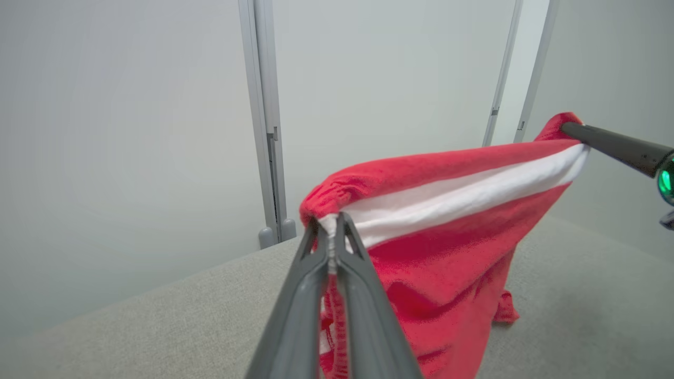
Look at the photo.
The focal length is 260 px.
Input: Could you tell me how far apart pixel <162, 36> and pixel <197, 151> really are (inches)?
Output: Roughly 8.3 inches.
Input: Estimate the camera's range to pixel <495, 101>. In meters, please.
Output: About 1.091 meters.
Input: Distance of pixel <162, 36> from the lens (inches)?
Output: It's roughly 17.2 inches from the lens.
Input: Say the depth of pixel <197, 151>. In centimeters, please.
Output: Approximately 53.8 centimeters.
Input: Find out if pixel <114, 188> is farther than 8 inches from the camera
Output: Yep
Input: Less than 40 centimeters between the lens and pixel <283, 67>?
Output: Nope
